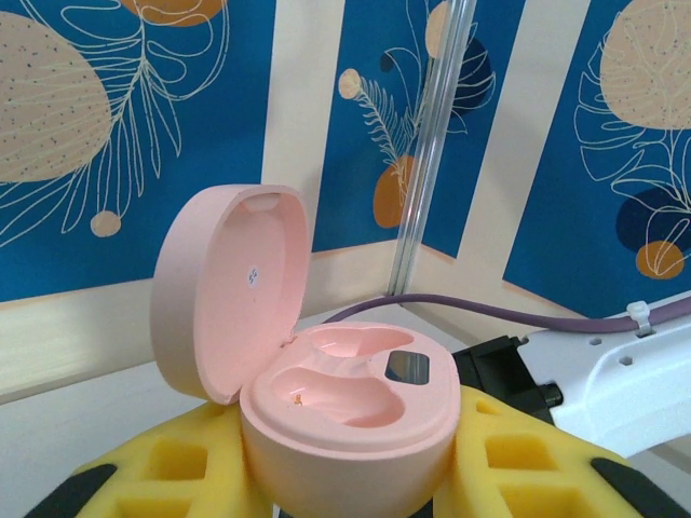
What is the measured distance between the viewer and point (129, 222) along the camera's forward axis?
0.567 m

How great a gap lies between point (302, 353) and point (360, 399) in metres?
0.019

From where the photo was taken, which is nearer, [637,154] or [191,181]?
[191,181]

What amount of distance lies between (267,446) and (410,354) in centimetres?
3.5

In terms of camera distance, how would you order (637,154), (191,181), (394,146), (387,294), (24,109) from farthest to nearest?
(387,294) → (394,146) → (637,154) → (191,181) → (24,109)

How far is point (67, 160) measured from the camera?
496 millimetres

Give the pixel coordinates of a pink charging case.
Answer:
(346, 431)

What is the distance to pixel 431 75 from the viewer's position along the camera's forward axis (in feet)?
2.818

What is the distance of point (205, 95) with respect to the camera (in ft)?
1.884

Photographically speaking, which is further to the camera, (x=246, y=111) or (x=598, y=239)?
(x=598, y=239)

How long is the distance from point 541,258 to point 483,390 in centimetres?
63.8

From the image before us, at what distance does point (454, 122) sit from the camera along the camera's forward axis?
878 mm

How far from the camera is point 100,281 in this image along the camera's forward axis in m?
0.570

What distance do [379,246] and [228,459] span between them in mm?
887

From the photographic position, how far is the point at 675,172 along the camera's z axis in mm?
620

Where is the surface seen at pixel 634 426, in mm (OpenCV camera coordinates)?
(136, 80, 199)

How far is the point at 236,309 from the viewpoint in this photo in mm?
90

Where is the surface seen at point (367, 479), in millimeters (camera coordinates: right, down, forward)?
(3, 34, 65)
